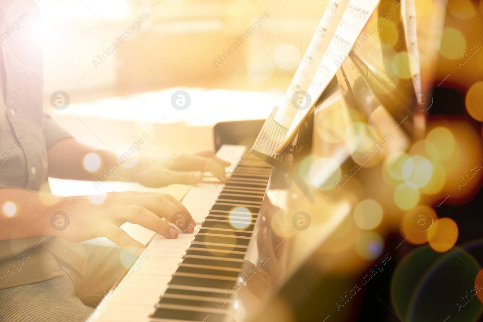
Q: The black piano key at (202, 282) length? Reply in plain English.
A: Measured end to end, the black piano key at (202, 282) is approximately 8.5 cm.
Q: The black piano key at (202, 282) width? Reply in plain English.
A: The breadth of the black piano key at (202, 282) is about 1.2 cm.
Q: Depth reading at the black piano key at (202, 282)? Reply in plain English.
A: The black piano key at (202, 282) is at a depth of 67.4 cm.
